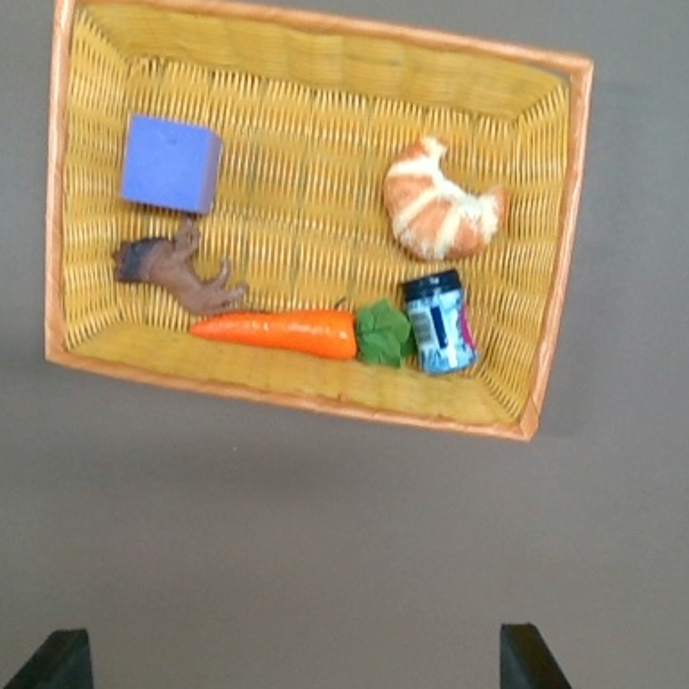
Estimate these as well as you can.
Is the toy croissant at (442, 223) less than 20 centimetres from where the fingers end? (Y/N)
N
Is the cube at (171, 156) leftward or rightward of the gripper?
Left
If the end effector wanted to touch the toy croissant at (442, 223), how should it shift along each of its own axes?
Right by 0.089 metres, then up by 0.139 metres, then forward by 0.390 metres
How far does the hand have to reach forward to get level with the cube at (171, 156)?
Roughly 0.383 metres
